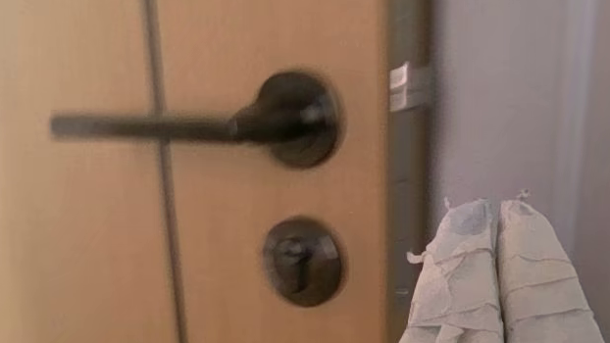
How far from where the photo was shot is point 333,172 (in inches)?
13.93

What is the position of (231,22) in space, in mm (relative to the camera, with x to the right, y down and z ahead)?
(-37, -79, 368)

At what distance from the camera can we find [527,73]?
0.354 meters

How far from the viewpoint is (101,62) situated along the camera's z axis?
1.375ft

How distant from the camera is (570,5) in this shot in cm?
33.7

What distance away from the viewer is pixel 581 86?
342 mm

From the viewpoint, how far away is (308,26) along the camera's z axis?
34.6 centimetres

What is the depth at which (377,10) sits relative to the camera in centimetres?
32.5

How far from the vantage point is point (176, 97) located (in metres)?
0.393

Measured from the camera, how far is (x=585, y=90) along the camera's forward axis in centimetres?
34.2
